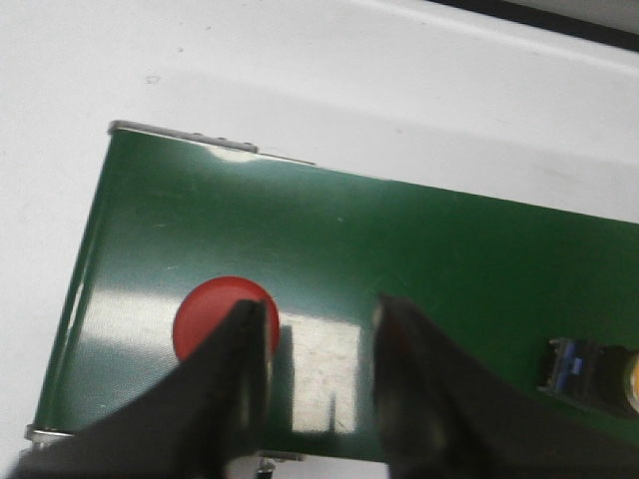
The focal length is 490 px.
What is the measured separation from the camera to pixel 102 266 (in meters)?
0.24

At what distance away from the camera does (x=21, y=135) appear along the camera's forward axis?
1.049ft

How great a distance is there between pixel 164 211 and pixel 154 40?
0.525ft

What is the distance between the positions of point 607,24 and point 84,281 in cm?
41.5

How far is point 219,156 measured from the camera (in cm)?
26.4

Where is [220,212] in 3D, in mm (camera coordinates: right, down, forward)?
(-53, -3, 258)

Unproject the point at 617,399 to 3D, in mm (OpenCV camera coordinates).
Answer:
(139, 85, 230)

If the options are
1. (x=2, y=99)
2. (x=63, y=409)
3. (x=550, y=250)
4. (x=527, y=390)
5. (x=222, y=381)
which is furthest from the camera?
(x=2, y=99)

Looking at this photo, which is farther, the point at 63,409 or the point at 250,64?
the point at 250,64

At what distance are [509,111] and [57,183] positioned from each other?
326mm

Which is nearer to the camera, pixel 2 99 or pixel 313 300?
pixel 313 300

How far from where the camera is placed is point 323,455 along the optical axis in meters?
0.24

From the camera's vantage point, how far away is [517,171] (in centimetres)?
36.5

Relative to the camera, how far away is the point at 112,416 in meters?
0.07

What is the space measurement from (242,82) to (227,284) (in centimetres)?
19.4

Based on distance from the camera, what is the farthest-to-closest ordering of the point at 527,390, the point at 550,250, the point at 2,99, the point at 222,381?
the point at 2,99, the point at 550,250, the point at 527,390, the point at 222,381

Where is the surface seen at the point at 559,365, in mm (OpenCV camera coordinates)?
(125, 77, 257)

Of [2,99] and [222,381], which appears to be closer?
[222,381]

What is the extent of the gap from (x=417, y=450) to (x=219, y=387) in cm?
3.8

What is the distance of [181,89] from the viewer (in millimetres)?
342

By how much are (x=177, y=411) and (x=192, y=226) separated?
0.19 m

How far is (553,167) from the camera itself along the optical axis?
371mm

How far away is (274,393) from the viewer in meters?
0.24
